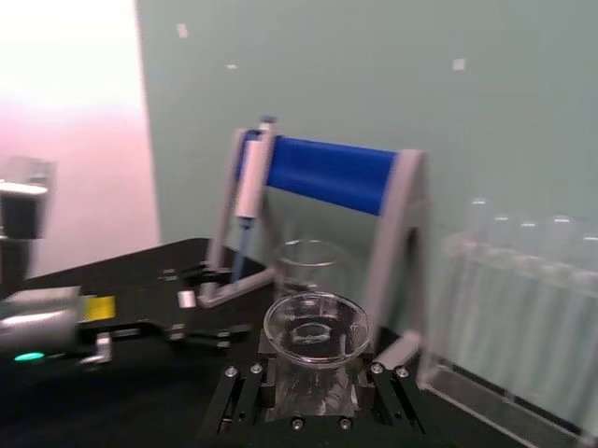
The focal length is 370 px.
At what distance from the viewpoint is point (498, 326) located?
0.421 m

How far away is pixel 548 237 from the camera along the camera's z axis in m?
0.317

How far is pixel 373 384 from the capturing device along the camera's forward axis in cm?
13.9

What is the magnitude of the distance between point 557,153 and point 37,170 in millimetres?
432

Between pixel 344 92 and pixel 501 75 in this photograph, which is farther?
pixel 344 92

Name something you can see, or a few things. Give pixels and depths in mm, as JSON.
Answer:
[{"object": "flask", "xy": [316, 328], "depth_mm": 164}]

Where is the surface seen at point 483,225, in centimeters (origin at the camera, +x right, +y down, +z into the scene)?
(18.5, 0.1, 36.2)

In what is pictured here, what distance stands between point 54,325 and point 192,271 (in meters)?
0.133

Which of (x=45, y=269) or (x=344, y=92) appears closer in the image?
(x=344, y=92)

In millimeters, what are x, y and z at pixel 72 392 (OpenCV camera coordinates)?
(-252, 189, 409)

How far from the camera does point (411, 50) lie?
430 mm

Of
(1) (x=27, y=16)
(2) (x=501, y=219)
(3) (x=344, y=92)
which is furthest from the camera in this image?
(1) (x=27, y=16)

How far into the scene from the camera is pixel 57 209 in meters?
0.890

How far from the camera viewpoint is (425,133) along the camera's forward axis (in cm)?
43.9

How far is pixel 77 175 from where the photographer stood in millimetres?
898

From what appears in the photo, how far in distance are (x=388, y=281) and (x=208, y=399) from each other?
0.236m

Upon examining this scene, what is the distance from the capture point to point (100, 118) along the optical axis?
0.898m

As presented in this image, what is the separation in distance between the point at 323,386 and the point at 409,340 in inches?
15.15
